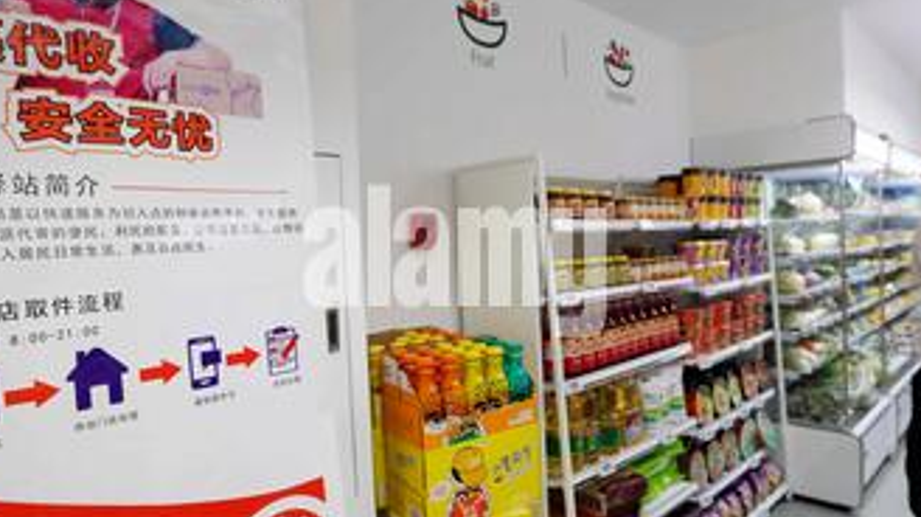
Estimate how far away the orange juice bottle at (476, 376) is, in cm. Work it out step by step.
Edge pixels: (471, 344), (477, 407)
Real size ≈ 19.6 cm
Size in the image = √((477 − 471)² + (407 − 344)²) = 63 px
Focal length ≈ 570 px
Distance = focal length × real size / size in the image = 570 × 19.6 / 63 = 177.3 cm
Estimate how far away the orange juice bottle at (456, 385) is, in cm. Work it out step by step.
Edge pixels: (452, 355), (459, 415)
Real size ≈ 17.7 cm
Size in the image = √((459 − 452)² + (415 − 355)²) = 60 px
Distance = focal length × real size / size in the image = 570 × 17.7 / 60 = 168.2 cm
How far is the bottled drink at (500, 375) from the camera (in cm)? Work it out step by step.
Edge pixels: (497, 346), (501, 405)
Real size ≈ 18.6 cm
Size in the image = √((501 − 497)² + (405 − 346)²) = 59 px
Distance = focal length × real size / size in the image = 570 × 18.6 / 59 = 179.7 cm
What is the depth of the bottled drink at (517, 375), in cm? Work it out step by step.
Edge pixels: (511, 341), (522, 400)
Real size ≈ 19.4 cm
Size in the image = √((522 − 511)² + (400 − 341)²) = 60 px
Distance = focal length × real size / size in the image = 570 × 19.4 / 60 = 184.3 cm
